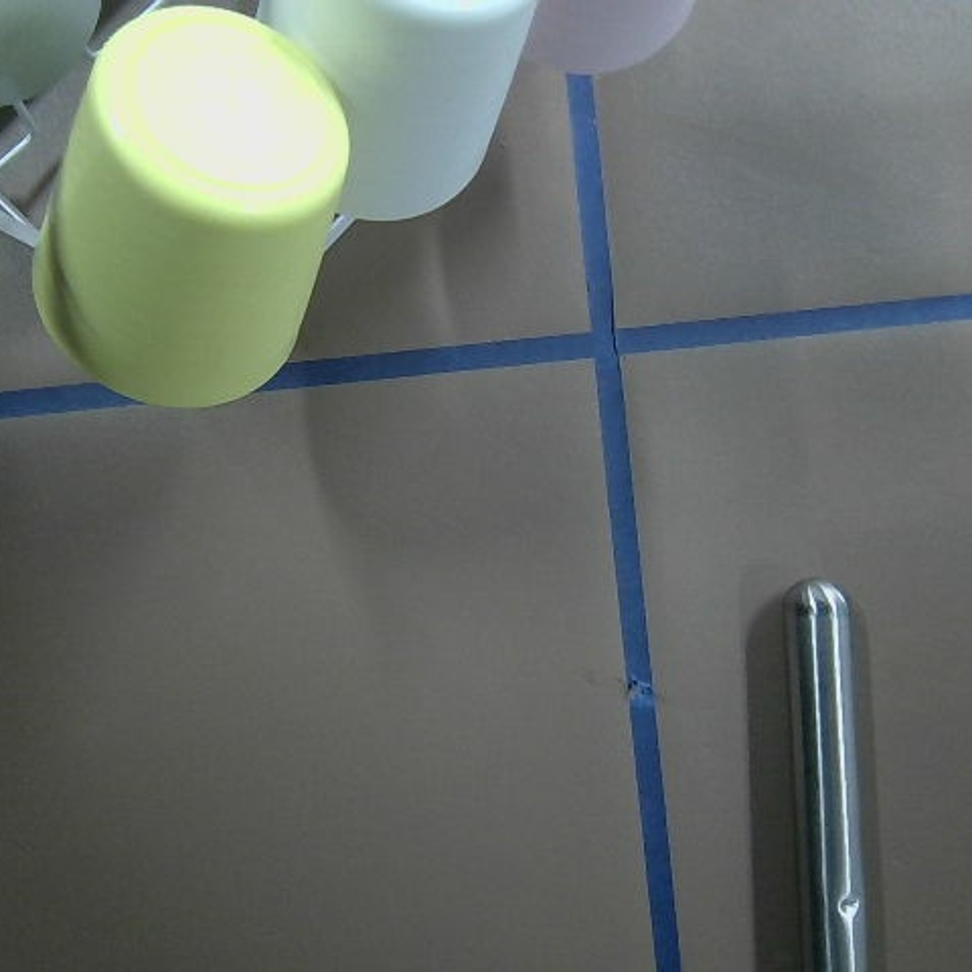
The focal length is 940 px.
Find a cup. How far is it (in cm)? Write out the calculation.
Position in the image: (205, 163)
Edges: (64, 169), (322, 246)
Apparent size = √((322 - 64)² + (246 - 169)²) = 269 px
Real size ≈ 6.0 cm
Distance from the camera = focal length · real size / apparent size = 940 · 6.0 / 269 = 21.0 cm
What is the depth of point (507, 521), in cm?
35.8
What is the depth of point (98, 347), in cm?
24.4
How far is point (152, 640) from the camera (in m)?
0.35
